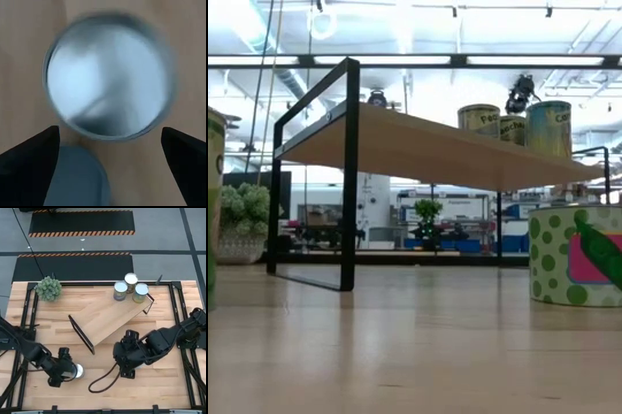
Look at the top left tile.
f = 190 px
Query: Determine whether the silver-topped can seen at (108, 86) is wider than 10 centimeters.
Result: Nope
Query: What's the camera's distance to the silver-topped can seen at (108, 86)?
Result: Maybe 10.1 centimeters.
